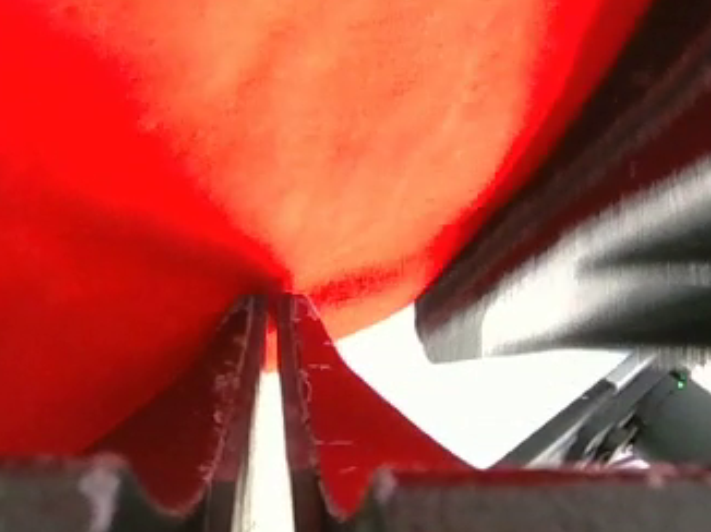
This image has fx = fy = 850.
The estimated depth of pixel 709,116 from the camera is 14.5 centimeters.
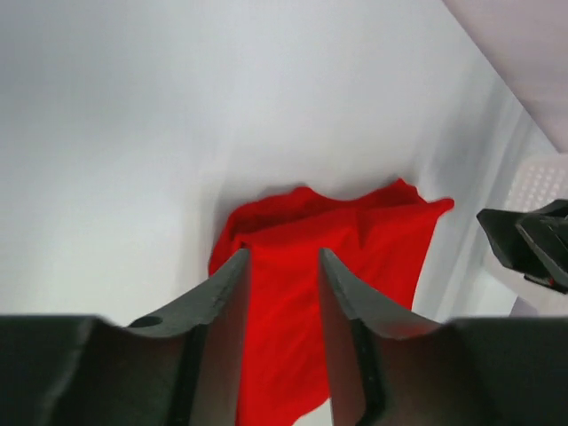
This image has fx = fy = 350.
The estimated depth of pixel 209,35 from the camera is 19.4 centimeters.
